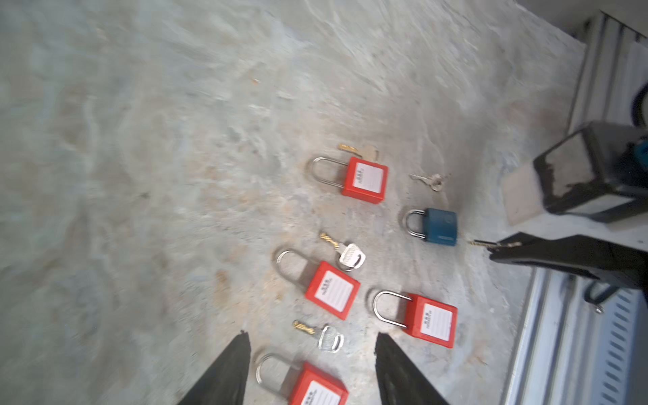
**Question:** Dragging a cursor across the photo from the right edge to the left edge, which would it pass first, the blue padlock at pixel (x=439, y=221) or the key at pixel (x=329, y=338)?
**Answer:** the blue padlock

**Question:** If detections are sorted by top-left-origin y in descending order, which comes first, the blue padlock at pixel (x=439, y=221) or the key at pixel (x=329, y=338)?
**Answer:** the key

**Question:** Which side, left or right, should the arm veer to avoid clipping the blue padlock at pixel (x=439, y=221)?
**Answer:** left

